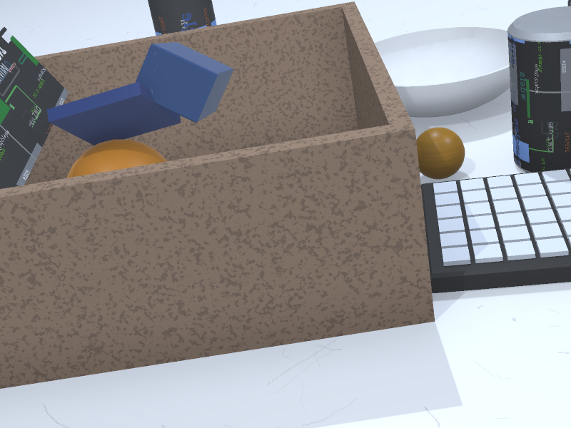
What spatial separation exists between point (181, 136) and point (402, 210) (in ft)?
1.082

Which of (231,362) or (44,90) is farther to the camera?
(44,90)

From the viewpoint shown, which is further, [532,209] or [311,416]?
[532,209]

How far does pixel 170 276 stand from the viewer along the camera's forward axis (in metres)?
0.469

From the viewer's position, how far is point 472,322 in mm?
480

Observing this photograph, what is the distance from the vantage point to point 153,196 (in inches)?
17.59

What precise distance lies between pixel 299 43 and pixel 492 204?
0.230 metres

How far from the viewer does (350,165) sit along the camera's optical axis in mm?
442

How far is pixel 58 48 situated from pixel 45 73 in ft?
2.055

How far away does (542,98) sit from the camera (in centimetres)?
59.2

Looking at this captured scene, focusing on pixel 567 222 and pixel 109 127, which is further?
pixel 109 127

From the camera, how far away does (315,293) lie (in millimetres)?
476

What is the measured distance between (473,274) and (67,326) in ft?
0.782

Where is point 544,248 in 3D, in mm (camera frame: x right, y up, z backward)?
(155, -21, -506)

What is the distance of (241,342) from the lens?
490 millimetres

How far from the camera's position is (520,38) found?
1.922ft

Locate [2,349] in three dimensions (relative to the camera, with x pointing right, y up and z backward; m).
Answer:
(-0.163, -0.078, -0.487)
